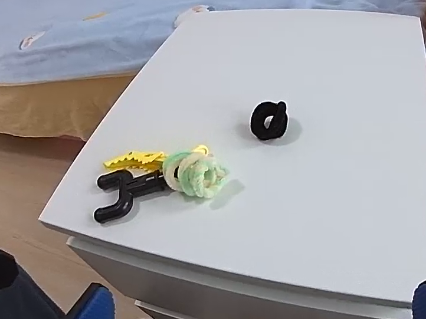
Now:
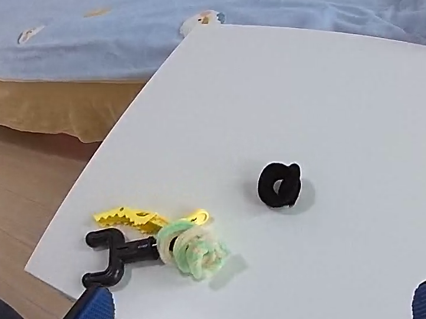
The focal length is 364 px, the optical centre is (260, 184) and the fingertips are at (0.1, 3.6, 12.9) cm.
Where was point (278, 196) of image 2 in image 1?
[268, 131]
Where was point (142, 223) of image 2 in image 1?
[149, 161]
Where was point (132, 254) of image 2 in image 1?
[140, 186]
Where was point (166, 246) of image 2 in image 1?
[171, 173]
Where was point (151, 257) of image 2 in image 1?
[157, 188]
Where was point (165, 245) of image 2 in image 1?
[170, 172]
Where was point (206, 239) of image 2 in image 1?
[207, 160]
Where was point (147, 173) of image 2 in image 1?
[151, 127]
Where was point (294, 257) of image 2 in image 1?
[286, 177]
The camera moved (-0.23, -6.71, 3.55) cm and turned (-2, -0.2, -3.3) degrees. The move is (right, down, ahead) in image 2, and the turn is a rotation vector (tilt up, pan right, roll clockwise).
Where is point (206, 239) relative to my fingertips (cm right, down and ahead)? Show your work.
In image 1: (207, 160)
Lens distortion: small
Corrected for the turn = (207, 160) rotated by (2, 0.2, 3.3) degrees = (210, 144)
Shift in y = 144 - 239 = -95 px
Pixels from centre = 144 - 184 = -40 px
Depth = (focal length · move down - pixels from centre · move ahead) / shift = (364 · (-6.71) - (-40) · 3.55) / (-95) = (-2442.44 - (-142)) / (-95) = -2300.44 / (-95) = 24.2 cm
Right of the camera = (x - centre x) · depth / focal length = (206 - 260) · 24.2 / 364 = -3.6 cm
Down from the camera = (y - centre y) · depth / focal length = (239 - 184) · 24.2 / 364 = 3.7 cm
Offset = (right, down, depth) - fingertips = (-3.6, 3.7, 24.2) - (0.1, 3.6, 12.9) = (-3.7, 0.1, 11.3) cm
Is that point where the fingertips would close? no
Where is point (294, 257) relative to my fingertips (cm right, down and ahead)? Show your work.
In image 1: (286, 177)
Lens distortion: small
Corrected for the turn = (286, 177) rotated by (2, 0.2, 3.3) degrees = (288, 166)
Shift in y = 166 - 257 = -91 px
Pixels from centre = 166 - 184 = -18 px
Depth = (focal length · move down - pixels from centre · move ahead) / shift = (364 · (-6.71) - (-18) · 3.55) / (-91) = (-2442.44 - (-63.9)) / (-91) = -2378.54 / (-91) = 26.1 cm
Right of the camera ≈ 2.5 cm
Down from the camera ≈ 5.4 cm
Offset = (right, down, depth) - fingertips = (2.5, 5.4, 26.1) - (0.1, 3.6, 12.9) = (2.4, 1.8, 13.2) cm
Is that point where the fingertips would close? no
